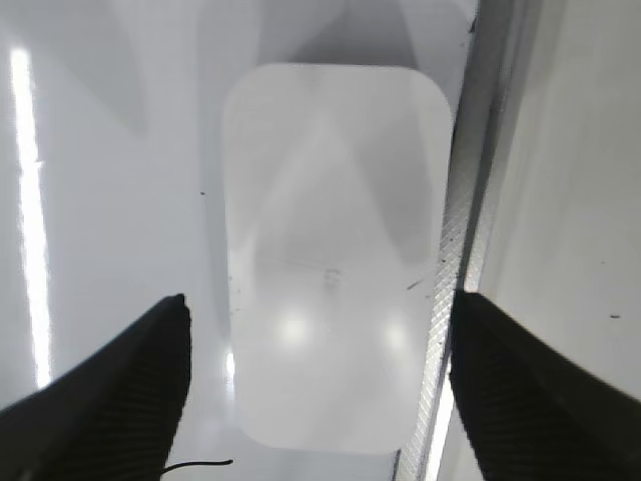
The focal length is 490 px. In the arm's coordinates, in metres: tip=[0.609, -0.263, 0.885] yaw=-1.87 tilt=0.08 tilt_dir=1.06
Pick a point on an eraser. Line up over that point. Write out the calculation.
Eraser: pixel (337, 251)
Where the gripper would land: (322, 283)
Error right in the picture ≈ 0.004 m
Error up in the picture ≈ 0.011 m
Picture right, in the arm's axes = (cos(yaw), sin(yaw)) = (cos(-1.87), sin(-1.87)) = (-0.295, -0.956)
Picture up, in the arm's axes = (-sin(yaw), cos(yaw)) = (0.956, -0.295)
Move = error right * picture right + error up * picture up = 0.004 * (-0.295, -0.956) + 0.011 * (0.956, -0.295) = (0.009, -0.007) m
Target = tip + move = (0.609, -0.263) + (0.009, -0.007) = (0.618, -0.270) m
Length of the move = sqrt(0.009^2 + (-0.007)^2) = 0.011 m
Lined up already (within 0.02 m)? 0.011 < 0.02, so yes
